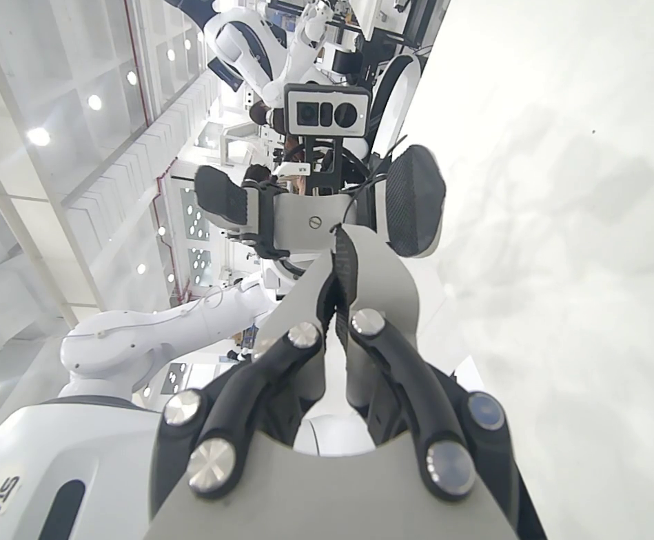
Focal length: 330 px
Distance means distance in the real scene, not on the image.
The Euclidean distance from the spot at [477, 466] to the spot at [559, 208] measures 218 millimetres.
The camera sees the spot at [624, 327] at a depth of 165 millimetres.
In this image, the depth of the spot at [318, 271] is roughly 118 millimetres.
